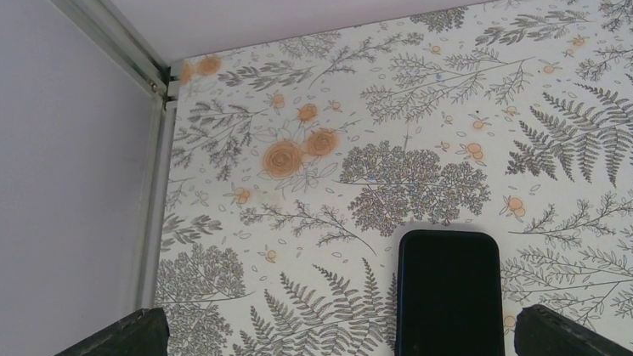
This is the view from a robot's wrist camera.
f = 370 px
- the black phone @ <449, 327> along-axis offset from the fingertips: 13.1cm
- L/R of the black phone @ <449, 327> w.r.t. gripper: Right
